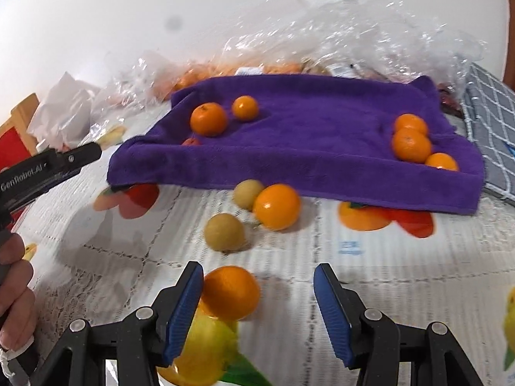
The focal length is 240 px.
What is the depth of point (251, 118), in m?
0.28
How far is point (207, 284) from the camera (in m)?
0.12
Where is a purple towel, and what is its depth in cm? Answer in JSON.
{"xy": [321, 135], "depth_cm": 24.5}
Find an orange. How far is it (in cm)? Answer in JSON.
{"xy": [209, 119], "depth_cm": 24.6}
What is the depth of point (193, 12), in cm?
36.9
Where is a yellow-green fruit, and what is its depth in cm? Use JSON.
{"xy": [245, 192], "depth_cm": 17.5}
